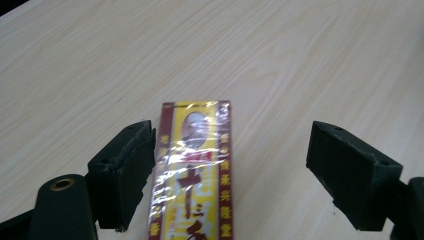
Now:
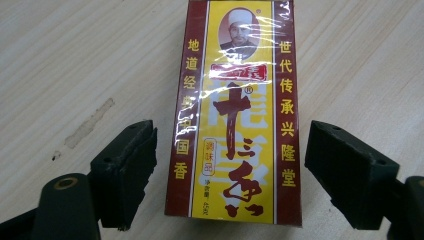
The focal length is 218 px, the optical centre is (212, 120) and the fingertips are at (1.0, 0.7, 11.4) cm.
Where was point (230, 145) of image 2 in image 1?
[188, 209]
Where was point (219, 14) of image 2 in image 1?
[182, 116]
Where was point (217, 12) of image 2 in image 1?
[181, 115]
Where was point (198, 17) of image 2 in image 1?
[168, 119]
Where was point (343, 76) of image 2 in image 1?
[267, 157]
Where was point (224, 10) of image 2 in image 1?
[185, 113]
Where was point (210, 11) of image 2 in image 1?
[176, 114]
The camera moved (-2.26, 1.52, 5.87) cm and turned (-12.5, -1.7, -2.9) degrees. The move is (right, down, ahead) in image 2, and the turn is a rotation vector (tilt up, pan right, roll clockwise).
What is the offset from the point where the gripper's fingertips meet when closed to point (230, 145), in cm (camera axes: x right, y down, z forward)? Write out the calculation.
Same point in image 1: (188, 209)
Lens distortion: small
Without the rotation = (188, 209) rotated by (12.5, 1.7, 2.9) degrees = (193, 156)
Shift in x = 193 - 230 = -37 px
Pixels from centre = 193 - 212 = -19 px
Depth = (focal length * move right - pixels from centre * move ahead) / shift = (218 * (-2.26) - (-19) * 5.87) / (-37) = (-492.68 - (-111.53)) / (-37) = -381.15 / (-37) = 10.3 cm
Right of the camera = (x - centre x) * depth / focal length = (230 - 212) * 10.3 / 218 = 0.9 cm
Down from the camera = (y - centre y) * depth / focal length = (145 - 120) * 10.3 / 218 = 1.2 cm
From the fingertips = (right, down, depth) - fingertips = (0.9, 1.2, 10.3) - (1.0, 0.7, 11.4) = (-0.1, 0.5, -1.1) cm
Is that point where the fingertips would close? yes
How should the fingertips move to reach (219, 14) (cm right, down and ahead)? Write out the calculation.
Same point in image 1: (182, 116)
Lens distortion: small
Without the rotation = (182, 116) rotated by (12.5, 1.7, 2.9) degrees = (189, 66)
Shift in y = 66 - 14 = 52 px
Pixels from centre = 66 - 120 = -54 px
Depth = (focal length * move down - pixels from centre * move ahead) / shift = (218 * 1.52 - (-54) * 5.87) / 52 = (331.36 - (-316.98)) / 52 = 648.34 / 52 = 12.5 cm
Right of the camera = (x - centre x) * depth / focal length = (219 - 212) * 12.5 / 218 = 0.4 cm
Down from the camera = (y - centre y) * depth / focal length = (14 - 120) * 12.5 / 218 = -6.1 cm
From the fingertips = (right, down, depth) - fingertips = (0.4, -6.1, 12.5) - (1.0, 0.7, 11.4) = (-0.6, -6.8, 1.1) cm
Is that point where the fingertips would close? no
